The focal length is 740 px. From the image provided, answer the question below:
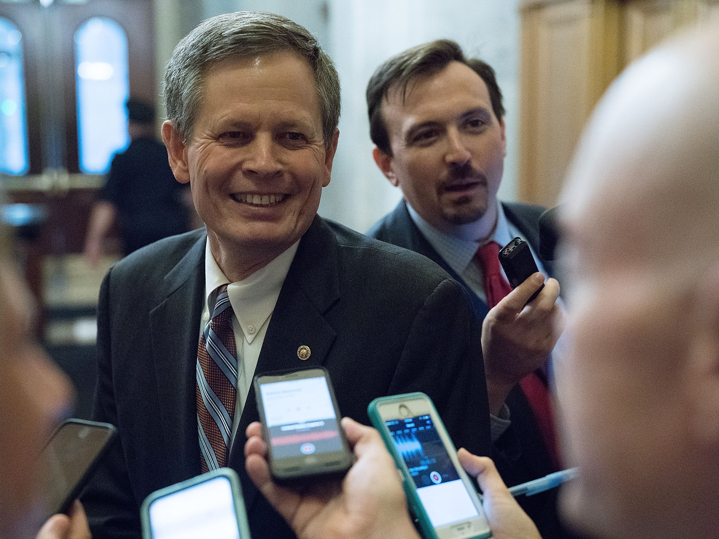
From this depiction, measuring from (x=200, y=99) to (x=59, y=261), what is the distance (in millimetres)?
7490

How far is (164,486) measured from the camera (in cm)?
155

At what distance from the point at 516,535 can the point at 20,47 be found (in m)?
8.89

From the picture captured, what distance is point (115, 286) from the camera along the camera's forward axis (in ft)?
5.81

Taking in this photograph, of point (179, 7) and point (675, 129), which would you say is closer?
point (675, 129)

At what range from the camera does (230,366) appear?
4.94 ft

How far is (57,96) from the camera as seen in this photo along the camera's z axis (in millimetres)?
8481

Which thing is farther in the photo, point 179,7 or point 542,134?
point 179,7

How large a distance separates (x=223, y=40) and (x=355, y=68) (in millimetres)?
3761

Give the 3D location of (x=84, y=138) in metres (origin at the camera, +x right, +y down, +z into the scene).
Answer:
(-3.20, -1.53, 8.64)

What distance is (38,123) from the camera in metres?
8.54

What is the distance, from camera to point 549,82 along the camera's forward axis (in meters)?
4.62

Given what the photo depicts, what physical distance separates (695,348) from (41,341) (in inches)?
263

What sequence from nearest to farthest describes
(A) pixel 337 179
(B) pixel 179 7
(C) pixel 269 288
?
(C) pixel 269 288
(A) pixel 337 179
(B) pixel 179 7

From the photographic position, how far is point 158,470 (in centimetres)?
155

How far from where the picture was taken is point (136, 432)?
1.59m

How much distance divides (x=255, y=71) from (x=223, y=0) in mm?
6191

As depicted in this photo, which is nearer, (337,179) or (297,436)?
(297,436)

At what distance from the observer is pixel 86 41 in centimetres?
853

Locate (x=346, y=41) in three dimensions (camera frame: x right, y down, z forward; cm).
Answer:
(-10, -163, 531)

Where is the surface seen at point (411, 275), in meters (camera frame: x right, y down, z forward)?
(0.11, 0.01, 1.54)

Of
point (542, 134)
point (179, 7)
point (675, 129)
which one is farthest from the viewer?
point (179, 7)

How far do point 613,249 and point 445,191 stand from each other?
153cm
